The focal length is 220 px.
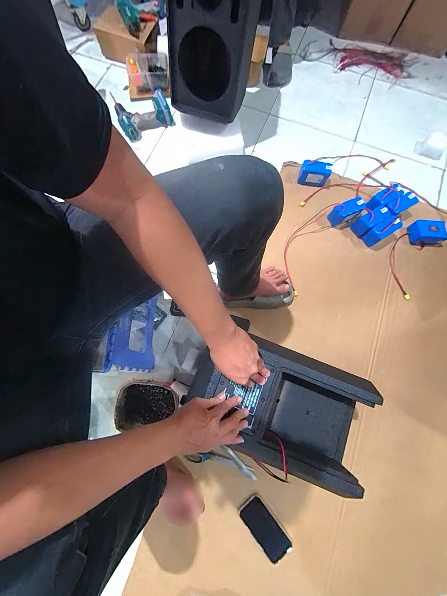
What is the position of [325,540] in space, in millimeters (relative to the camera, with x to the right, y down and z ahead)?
(303, 718, 667)

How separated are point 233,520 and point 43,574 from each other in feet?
1.891

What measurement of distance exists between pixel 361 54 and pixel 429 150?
0.568 metres

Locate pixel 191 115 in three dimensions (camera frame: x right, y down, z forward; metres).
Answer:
(-0.119, -0.682, 0.839)

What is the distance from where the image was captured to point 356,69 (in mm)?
1049

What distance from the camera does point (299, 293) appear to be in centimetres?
83.6

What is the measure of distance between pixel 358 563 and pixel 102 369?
0.881 meters

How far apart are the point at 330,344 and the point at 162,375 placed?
598 mm

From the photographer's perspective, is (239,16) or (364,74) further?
(364,74)

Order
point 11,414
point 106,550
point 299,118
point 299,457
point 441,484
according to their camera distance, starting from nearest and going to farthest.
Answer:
point 11,414 < point 106,550 < point 299,457 < point 441,484 < point 299,118

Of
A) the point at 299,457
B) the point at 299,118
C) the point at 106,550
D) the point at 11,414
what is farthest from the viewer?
the point at 299,118

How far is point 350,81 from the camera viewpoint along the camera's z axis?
3.321ft

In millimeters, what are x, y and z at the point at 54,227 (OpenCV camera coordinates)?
(-263, -110, 351)

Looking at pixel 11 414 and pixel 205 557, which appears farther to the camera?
pixel 205 557

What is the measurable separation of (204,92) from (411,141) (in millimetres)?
928

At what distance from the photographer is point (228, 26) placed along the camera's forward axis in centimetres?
65.7

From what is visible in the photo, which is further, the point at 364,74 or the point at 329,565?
the point at 364,74

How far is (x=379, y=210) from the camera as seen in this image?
83.4 centimetres

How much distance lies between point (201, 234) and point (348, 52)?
1.409 m

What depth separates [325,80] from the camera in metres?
1.043

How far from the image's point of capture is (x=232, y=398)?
0.455m

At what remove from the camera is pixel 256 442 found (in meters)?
0.448

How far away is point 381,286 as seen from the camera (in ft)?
2.756
